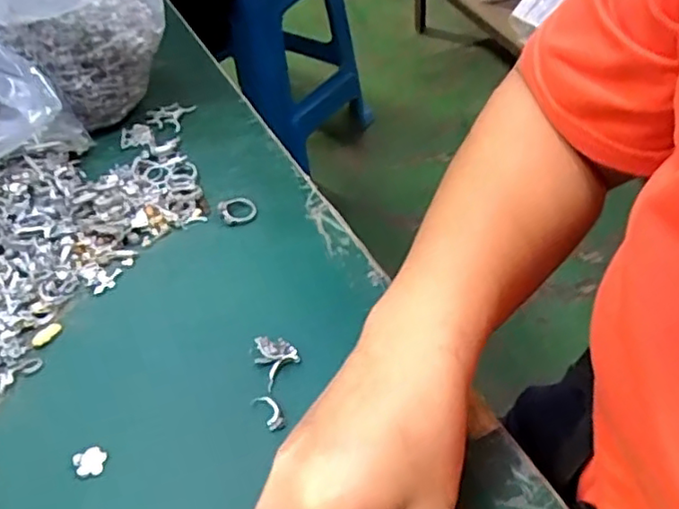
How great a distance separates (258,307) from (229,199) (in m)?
0.096

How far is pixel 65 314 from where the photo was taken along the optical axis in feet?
1.310

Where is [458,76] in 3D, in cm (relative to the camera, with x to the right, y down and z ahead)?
(31.9, -47.6, 170.3)

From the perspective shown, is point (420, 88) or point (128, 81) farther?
point (420, 88)

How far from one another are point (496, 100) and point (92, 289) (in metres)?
0.269

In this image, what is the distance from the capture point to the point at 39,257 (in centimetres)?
42.6

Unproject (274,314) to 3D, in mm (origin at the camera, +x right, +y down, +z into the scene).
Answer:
(-39, 36, 389)

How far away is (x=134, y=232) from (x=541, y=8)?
1108 mm

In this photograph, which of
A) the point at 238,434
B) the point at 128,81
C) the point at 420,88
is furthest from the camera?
the point at 420,88

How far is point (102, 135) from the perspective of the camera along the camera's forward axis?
20.44 inches

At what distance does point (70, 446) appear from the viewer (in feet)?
1.114

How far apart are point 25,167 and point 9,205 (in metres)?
0.036

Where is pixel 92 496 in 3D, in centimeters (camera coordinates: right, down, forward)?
(-12.0, 11.8, 32.4)

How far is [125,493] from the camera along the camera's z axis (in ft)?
1.061

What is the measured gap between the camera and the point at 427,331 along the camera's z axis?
0.265m

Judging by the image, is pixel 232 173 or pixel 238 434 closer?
pixel 238 434

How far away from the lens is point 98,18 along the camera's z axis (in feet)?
1.505

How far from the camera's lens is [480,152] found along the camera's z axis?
329mm

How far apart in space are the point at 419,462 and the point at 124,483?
0.164 metres

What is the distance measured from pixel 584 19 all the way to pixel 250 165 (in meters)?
0.273

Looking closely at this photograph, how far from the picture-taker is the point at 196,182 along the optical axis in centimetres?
46.7

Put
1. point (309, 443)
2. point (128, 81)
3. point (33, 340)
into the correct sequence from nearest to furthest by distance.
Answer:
point (309, 443), point (33, 340), point (128, 81)

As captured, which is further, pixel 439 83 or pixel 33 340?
pixel 439 83
